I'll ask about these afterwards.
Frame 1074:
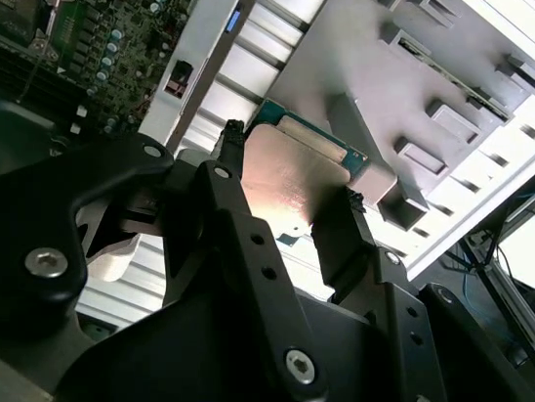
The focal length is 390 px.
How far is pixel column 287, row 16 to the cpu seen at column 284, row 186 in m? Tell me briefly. Around 0.250 m.
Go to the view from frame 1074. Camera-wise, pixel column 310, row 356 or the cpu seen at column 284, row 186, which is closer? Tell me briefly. The closer one is pixel column 310, row 356.
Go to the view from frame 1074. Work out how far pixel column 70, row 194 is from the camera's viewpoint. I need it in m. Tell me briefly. 0.078 m or so.
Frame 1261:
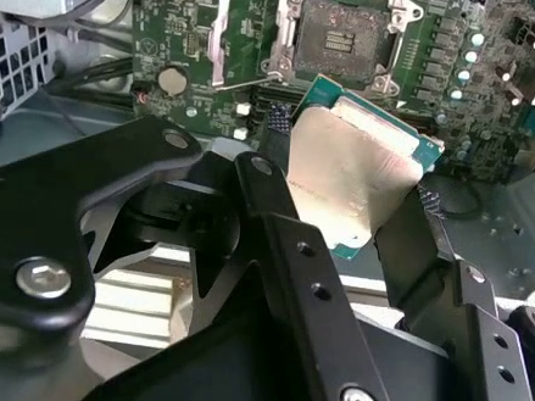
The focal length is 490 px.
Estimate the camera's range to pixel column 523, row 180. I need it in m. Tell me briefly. It's 0.331 m away.
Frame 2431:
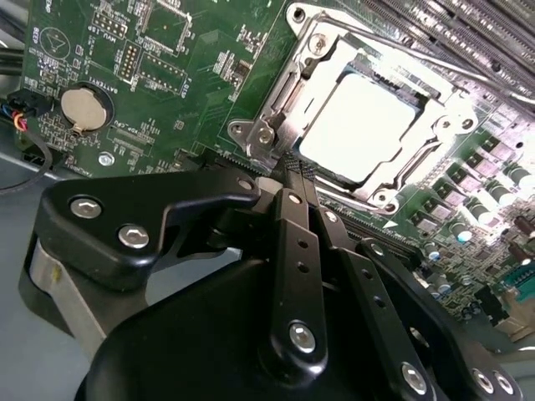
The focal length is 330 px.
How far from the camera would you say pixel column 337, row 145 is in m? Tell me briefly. 0.154 m.
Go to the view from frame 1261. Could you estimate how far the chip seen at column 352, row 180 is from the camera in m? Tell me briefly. It's about 0.145 m away.
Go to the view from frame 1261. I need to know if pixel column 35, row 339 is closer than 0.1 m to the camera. Yes.
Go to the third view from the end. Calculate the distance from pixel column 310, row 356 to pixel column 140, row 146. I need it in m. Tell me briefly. approx 0.070 m
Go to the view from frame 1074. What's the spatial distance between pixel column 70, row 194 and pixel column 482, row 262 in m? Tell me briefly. The distance is about 1.339 m.
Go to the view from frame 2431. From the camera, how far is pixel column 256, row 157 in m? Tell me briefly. Approximately 0.163 m.
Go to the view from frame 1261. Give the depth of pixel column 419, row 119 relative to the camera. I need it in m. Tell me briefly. Maybe 0.361 m.
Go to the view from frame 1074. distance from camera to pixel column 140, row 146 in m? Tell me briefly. Looks like 0.104 m.
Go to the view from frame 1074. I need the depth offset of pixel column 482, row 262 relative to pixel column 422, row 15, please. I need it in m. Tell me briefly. It's 0.865 m deeper.
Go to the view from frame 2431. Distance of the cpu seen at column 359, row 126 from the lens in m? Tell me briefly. Looks like 0.149 m.
